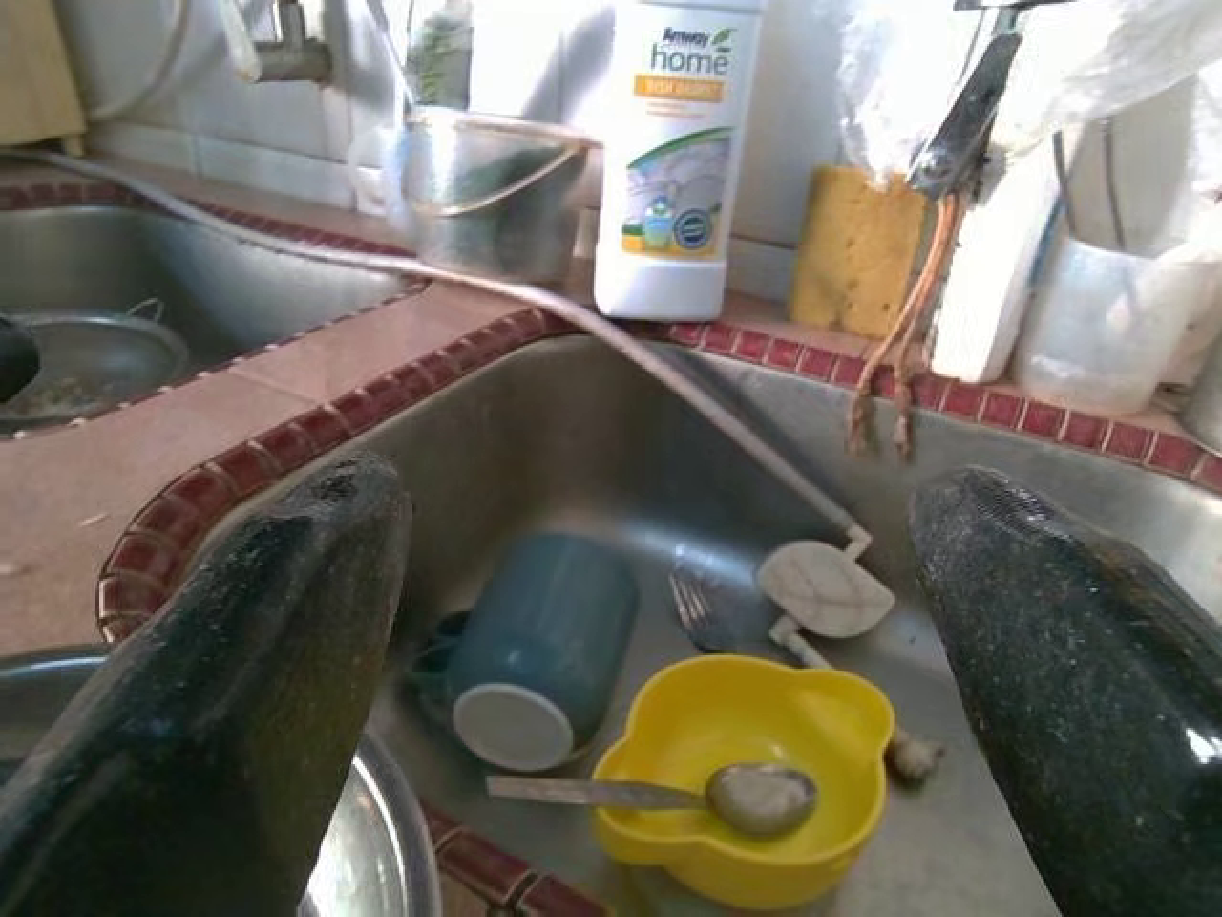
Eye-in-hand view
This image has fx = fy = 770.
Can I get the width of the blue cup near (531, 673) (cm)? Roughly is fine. Just about 8 cm.
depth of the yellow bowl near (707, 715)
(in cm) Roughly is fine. About 36 cm.
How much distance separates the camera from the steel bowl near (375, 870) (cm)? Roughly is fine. Around 14 cm.
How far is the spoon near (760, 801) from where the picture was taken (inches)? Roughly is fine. Close to 13 in.
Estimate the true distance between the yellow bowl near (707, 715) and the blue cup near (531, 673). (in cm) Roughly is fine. About 9 cm, straight-line.
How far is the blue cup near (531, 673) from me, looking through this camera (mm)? About 342 mm.
